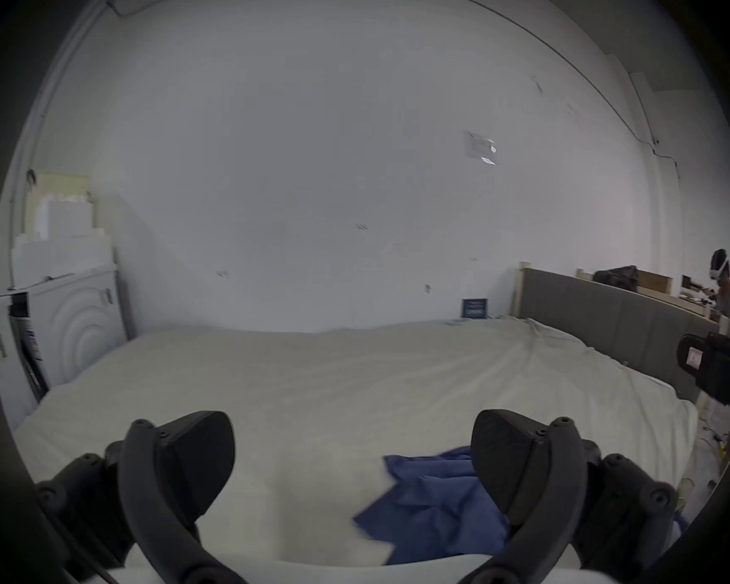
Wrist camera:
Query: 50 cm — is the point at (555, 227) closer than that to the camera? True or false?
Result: False.
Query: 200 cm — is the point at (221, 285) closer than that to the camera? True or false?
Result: True.
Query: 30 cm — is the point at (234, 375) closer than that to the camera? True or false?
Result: False.
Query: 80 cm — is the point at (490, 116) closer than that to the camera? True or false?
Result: False.
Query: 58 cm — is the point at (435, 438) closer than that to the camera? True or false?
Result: True.
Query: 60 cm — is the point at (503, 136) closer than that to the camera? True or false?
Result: False.
